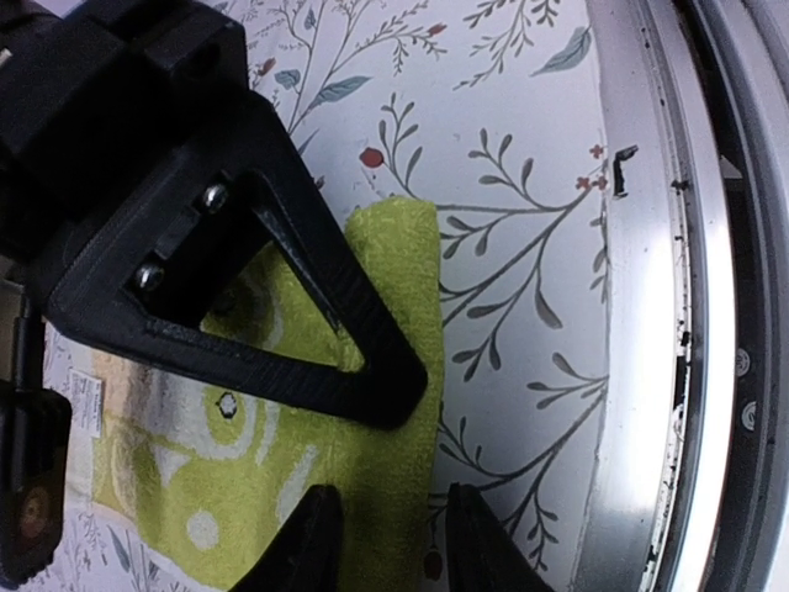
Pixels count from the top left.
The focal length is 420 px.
> Is the straight-line distance from the robot's fingertips to the towel @ x=201, y=465 more than 40mm? Reply YES or NO.
YES.
> Looking at the white label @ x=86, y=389, would the towel @ x=201, y=465 have to come closer to the camera or go farther from it to end up there?
farther
> Say left or right: where is the gripper relative to the white label in the picture?
right
